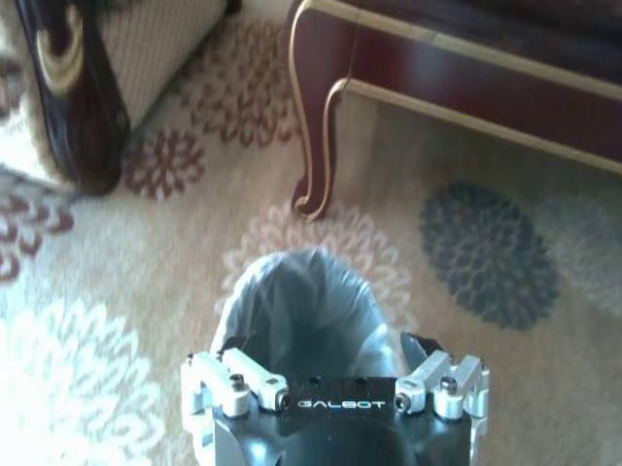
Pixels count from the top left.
Input: Give me the range from the camera to the spot at <271, 68>. Reply in plain English.
Output: I'd say 44.0 inches.
Input: Give me the range from the camera to the spot at <547, 160>. Reply in plain English.
Output: I'd say 40.5 inches.
Input: Give me the range from the camera to the spot at <190, 236>. Reply in plain English.
Output: I'd say 30.1 inches.
Input: Give me the range from the camera to the spot at <515, 78>. Reply in plain English.
Output: I'd say 19.0 inches.
